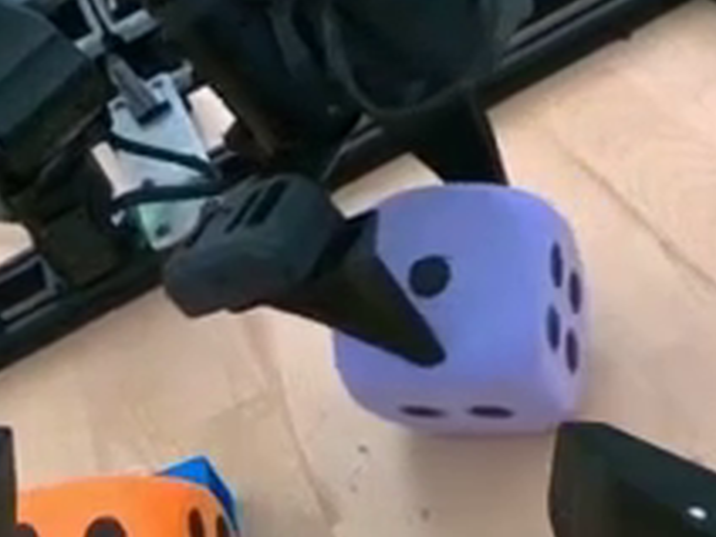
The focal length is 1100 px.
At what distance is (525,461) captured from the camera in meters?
0.45

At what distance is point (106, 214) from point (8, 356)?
0.10 m

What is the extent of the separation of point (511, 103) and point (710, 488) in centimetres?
54.1

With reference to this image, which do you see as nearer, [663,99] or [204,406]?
[204,406]

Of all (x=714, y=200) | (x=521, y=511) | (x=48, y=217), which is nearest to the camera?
(x=521, y=511)

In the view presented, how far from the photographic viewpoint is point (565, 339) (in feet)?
1.37

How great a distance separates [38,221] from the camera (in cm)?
57.5

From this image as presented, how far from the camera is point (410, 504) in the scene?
0.45 meters

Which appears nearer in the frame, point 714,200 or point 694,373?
point 694,373

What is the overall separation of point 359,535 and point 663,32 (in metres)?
0.33

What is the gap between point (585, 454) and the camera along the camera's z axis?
0.10m

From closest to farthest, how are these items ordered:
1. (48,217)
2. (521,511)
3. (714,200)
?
(521,511) < (714,200) < (48,217)

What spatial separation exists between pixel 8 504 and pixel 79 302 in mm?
524

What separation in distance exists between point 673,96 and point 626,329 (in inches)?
6.08

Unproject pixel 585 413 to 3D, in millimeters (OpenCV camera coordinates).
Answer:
(87, 58, 452)

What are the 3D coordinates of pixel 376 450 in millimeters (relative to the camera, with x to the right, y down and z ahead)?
(6, 78, 472)

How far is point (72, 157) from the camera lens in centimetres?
56.8

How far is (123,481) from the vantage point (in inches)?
14.56

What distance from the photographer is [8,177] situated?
54.2 centimetres

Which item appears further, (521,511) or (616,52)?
(616,52)

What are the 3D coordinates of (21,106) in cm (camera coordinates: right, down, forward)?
(-16.7, -8.0, 52.2)

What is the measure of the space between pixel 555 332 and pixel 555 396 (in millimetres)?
24

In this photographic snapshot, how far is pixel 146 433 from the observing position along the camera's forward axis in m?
0.53
